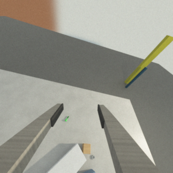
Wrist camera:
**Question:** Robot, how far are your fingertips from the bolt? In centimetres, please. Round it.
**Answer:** Approximately 23 cm.

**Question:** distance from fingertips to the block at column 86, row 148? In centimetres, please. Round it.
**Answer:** Approximately 22 cm.

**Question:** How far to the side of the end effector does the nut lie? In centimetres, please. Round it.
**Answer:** 4 cm right.

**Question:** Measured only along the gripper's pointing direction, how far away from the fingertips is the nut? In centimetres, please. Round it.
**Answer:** Approximately 7 cm.

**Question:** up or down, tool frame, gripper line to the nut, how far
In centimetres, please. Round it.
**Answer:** 24 cm down.

